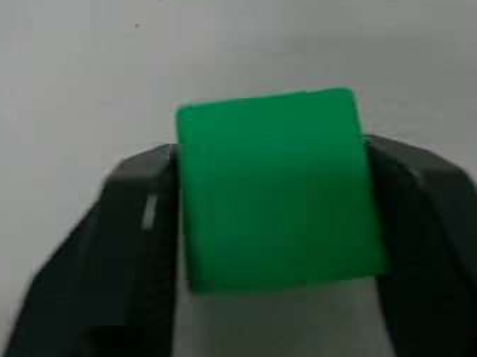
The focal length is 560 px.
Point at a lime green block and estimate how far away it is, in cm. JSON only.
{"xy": [279, 209], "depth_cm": 8.1}
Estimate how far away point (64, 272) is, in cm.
6.5
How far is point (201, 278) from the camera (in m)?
0.079
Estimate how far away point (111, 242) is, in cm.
6.6
